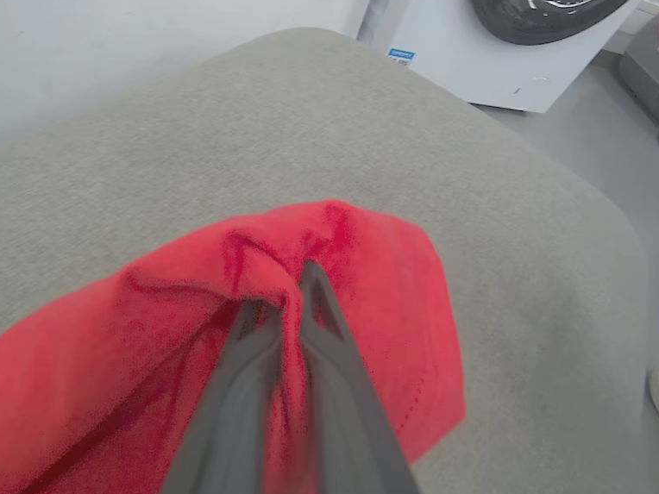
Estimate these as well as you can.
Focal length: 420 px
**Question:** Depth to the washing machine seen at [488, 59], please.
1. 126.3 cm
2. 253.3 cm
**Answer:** 1. 126.3 cm

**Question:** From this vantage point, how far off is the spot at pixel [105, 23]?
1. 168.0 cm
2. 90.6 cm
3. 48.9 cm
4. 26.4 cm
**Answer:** 3. 48.9 cm

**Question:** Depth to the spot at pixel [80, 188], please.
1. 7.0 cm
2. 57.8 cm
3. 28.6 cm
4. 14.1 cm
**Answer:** 3. 28.6 cm

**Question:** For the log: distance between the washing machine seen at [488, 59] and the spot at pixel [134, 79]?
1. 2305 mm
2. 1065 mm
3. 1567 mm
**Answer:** 2. 1065 mm

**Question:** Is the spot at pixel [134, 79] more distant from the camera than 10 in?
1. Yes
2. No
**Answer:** 1. Yes

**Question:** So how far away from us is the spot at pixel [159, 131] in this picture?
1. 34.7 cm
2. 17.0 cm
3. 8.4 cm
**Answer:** 1. 34.7 cm

